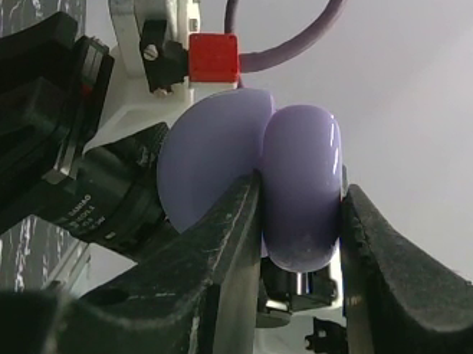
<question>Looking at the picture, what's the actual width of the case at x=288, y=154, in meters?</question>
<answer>0.019m</answer>
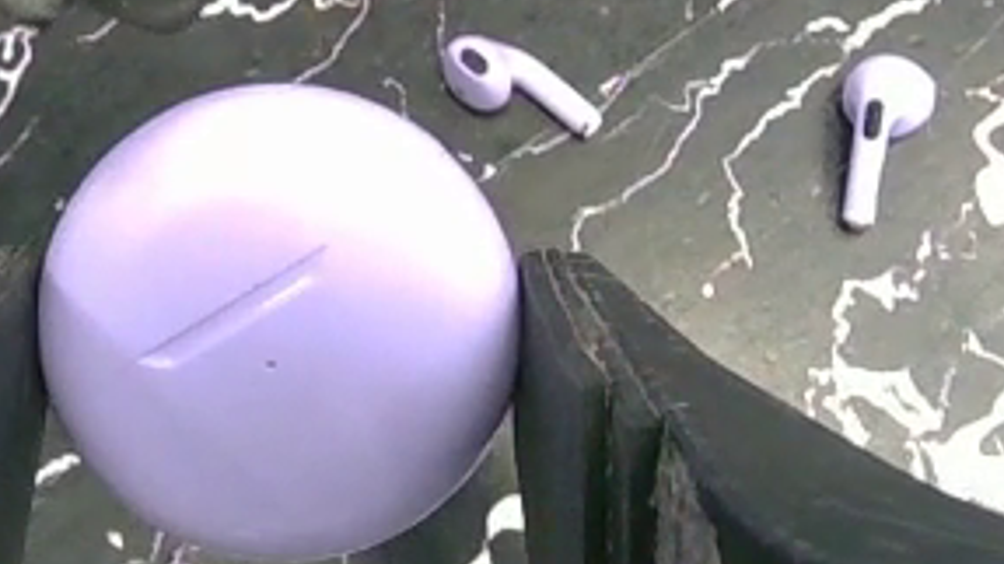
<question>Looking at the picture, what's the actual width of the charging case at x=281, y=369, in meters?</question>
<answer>0.047m</answer>
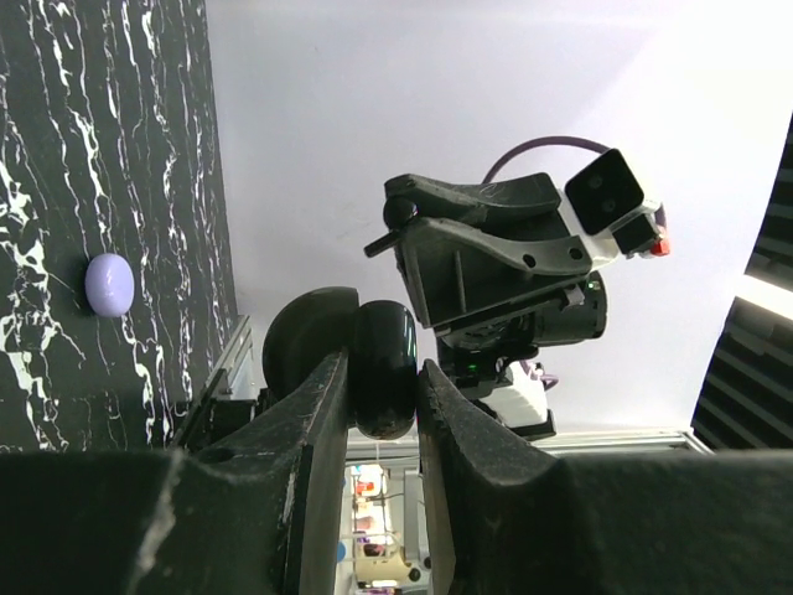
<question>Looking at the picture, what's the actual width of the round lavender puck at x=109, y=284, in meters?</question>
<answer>0.038m</answer>
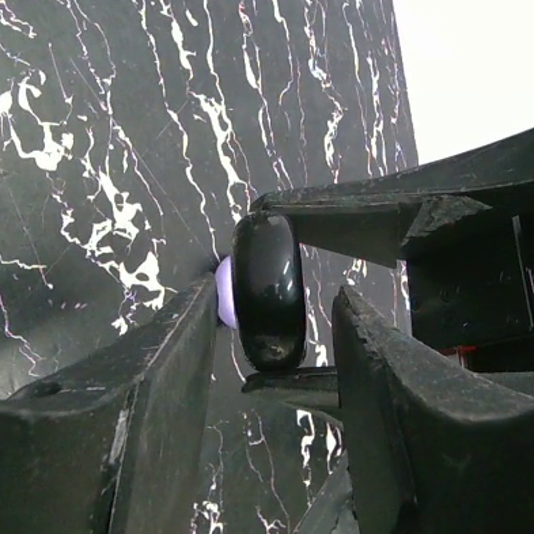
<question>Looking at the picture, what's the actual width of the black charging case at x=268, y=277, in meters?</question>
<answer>0.019m</answer>
